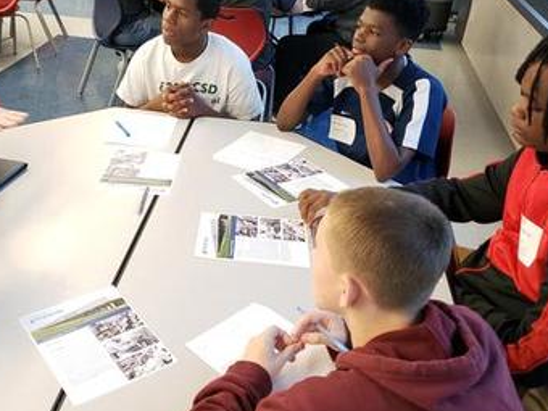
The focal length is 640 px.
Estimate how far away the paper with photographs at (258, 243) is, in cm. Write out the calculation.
Opposite edges: (196, 233), (309, 244)
Physical size ≈ 27.9 cm
Size in the image = √((309 − 196)² + (244 − 233)²) = 114 px
Depth = focal length × physical size ÷ size in the image = 640 × 27.9 ÷ 114 = 156.6 cm
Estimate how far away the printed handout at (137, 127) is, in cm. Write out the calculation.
Opposite edges: (107, 126), (173, 135)
Physical size ≈ 22.5 cm
Size in the image = √((173 − 107)² + (135 − 126)²) = 67 px
Depth = focal length × physical size ÷ size in the image = 640 × 22.5 ÷ 67 = 214.9 cm
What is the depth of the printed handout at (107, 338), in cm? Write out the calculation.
Opposite edges: (46, 365), (144, 321)
Physical size ≈ 20.5 cm
Size in the image = √((144 − 46)² + (365 − 321)²) = 107 px
Depth = focal length × physical size ÷ size in the image = 640 × 20.5 ÷ 107 = 122.6 cm
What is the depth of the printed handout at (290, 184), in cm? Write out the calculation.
Opposite edges: (234, 176), (346, 187)
Physical size ≈ 32.6 cm
Size in the image = √((346 − 234)² + (187 − 176)²) = 113 px
Depth = focal length × physical size ÷ size in the image = 640 × 32.6 ÷ 113 = 184.6 cm
